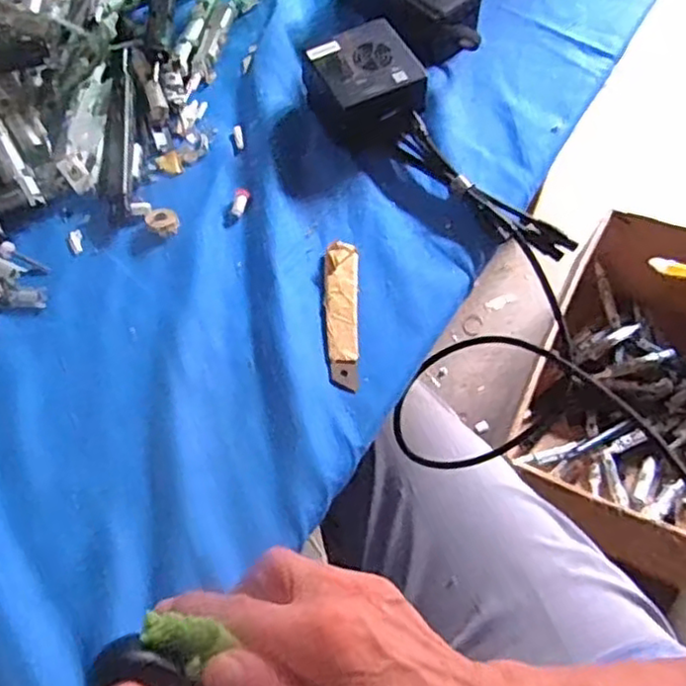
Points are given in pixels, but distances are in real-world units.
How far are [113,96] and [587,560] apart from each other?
1.622ft

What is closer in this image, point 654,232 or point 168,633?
point 168,633

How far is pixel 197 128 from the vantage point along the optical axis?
540mm

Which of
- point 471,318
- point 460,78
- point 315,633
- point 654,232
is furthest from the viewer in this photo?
point 471,318

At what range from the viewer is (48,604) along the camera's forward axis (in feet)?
1.262

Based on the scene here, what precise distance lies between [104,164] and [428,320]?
0.278m

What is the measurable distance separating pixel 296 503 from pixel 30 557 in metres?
0.159

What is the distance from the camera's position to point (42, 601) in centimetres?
38.5

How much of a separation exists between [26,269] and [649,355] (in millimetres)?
900

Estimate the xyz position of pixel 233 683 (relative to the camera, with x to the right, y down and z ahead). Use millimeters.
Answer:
(-44, 136, 279)

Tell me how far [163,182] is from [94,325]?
5.09 inches

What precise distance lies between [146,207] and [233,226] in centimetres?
6.8

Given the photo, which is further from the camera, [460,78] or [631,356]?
[631,356]

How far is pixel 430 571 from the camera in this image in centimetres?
49.8

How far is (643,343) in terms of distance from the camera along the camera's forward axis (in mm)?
1076

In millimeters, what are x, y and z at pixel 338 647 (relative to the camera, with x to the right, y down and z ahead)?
(-2, 122, 282)

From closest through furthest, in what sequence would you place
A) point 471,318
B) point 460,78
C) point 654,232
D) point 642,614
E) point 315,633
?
point 315,633 < point 642,614 < point 460,78 < point 654,232 < point 471,318

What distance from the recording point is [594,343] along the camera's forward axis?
1.080 metres

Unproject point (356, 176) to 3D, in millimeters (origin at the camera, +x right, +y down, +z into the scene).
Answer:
(9, -125, 511)

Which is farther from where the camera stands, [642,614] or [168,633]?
[642,614]

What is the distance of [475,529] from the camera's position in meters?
0.503

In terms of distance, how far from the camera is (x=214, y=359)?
1.478ft

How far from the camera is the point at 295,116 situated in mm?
532
